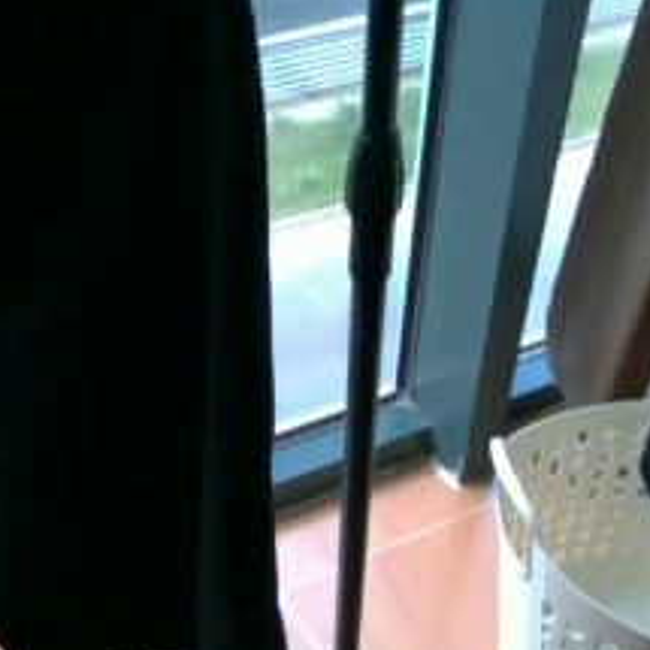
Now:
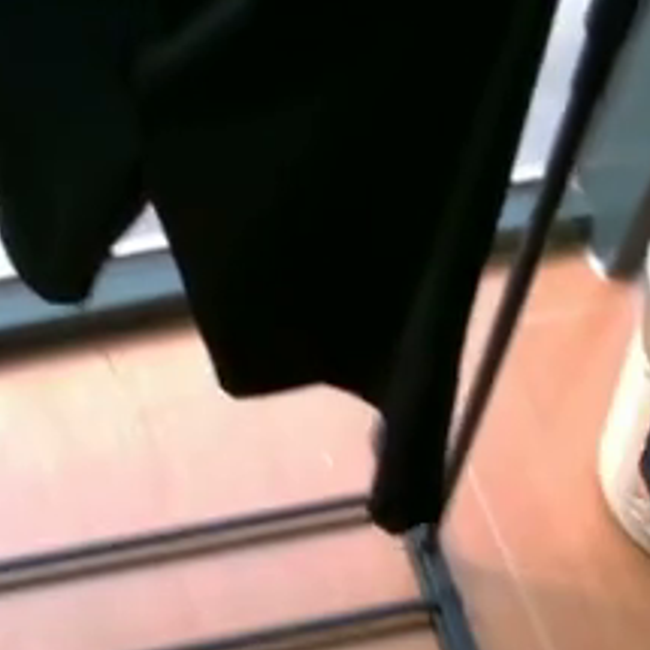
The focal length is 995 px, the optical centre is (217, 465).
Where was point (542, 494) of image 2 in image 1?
out of view
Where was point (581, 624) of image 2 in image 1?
out of view
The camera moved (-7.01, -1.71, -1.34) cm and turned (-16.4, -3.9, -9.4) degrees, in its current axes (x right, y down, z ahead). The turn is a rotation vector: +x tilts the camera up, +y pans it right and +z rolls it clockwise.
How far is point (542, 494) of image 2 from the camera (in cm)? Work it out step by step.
Match in image 1: out of view, so can't triangulate
Depth ≈ 136.9 cm
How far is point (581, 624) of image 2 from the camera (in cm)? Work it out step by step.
Match in image 1: out of view, so can't triangulate
Depth ≈ 128.0 cm
